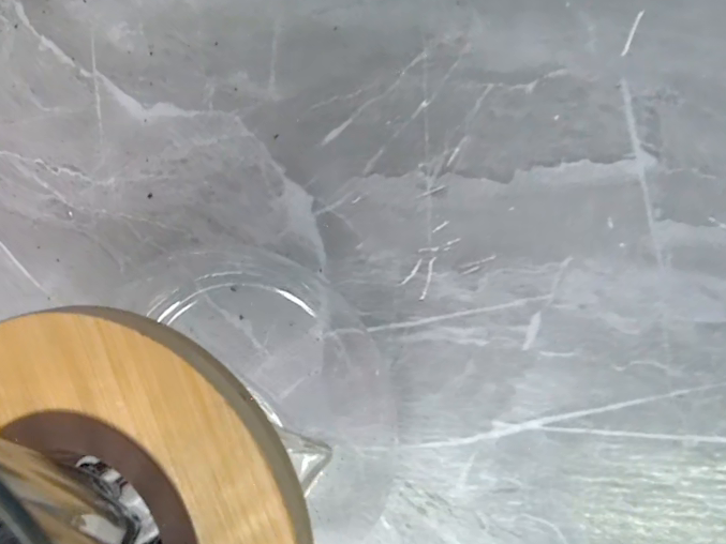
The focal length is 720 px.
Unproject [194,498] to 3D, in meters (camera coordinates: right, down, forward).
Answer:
(-0.033, 0.041, 0.133)

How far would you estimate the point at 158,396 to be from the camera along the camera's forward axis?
134mm

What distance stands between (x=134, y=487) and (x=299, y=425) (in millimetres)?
126

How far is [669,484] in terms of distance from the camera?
0.796 feet

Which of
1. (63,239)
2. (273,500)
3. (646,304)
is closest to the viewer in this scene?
(273,500)

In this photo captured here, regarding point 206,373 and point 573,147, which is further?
point 573,147

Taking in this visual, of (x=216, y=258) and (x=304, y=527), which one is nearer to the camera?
(x=304, y=527)

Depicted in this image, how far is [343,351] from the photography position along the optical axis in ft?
0.831

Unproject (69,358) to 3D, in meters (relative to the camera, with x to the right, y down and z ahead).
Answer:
(-0.059, 0.016, 0.136)

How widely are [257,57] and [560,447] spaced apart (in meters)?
0.154

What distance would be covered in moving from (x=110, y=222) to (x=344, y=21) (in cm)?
10.6

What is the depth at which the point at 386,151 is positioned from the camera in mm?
248

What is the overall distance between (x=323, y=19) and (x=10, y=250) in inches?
5.73

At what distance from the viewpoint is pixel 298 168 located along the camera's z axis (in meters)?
0.253

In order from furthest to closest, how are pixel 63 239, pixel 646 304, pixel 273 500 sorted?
pixel 63 239
pixel 646 304
pixel 273 500

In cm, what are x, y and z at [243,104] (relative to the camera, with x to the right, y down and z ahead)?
(-4.3, -5.4, 25.4)

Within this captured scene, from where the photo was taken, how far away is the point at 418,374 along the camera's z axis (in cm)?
25.1

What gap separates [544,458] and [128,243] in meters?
0.158

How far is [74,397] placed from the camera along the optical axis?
0.447 feet

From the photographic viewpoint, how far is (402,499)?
0.253m

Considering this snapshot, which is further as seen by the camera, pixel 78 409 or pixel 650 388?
pixel 650 388

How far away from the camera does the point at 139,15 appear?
0.844ft

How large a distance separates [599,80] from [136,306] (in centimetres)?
16.5
